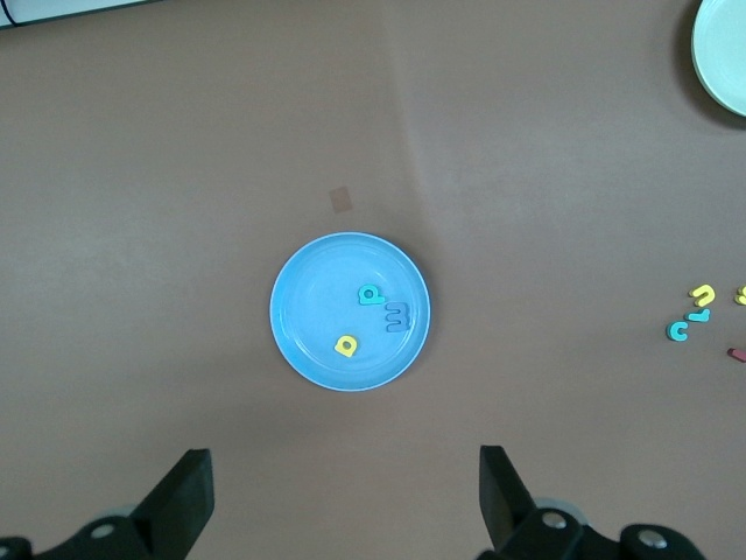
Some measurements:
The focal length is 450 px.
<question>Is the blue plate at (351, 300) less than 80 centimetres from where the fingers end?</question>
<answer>yes</answer>
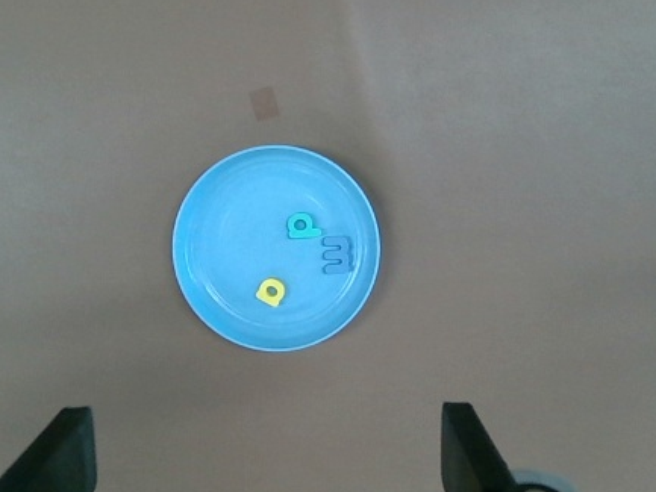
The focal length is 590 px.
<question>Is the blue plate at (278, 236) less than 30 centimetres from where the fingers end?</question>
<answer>no</answer>
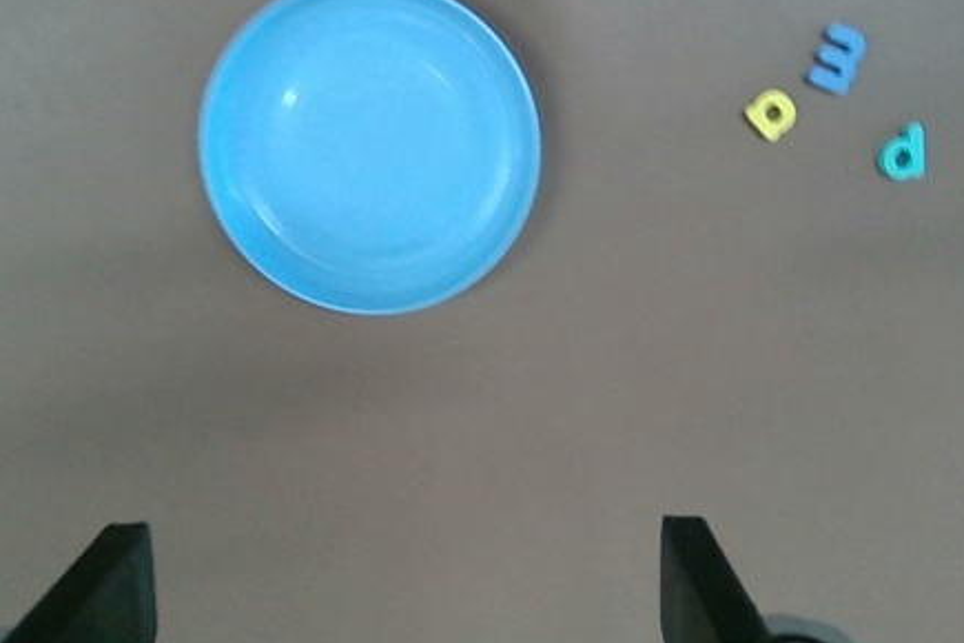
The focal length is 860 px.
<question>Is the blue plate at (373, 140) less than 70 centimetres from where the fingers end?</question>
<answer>yes</answer>
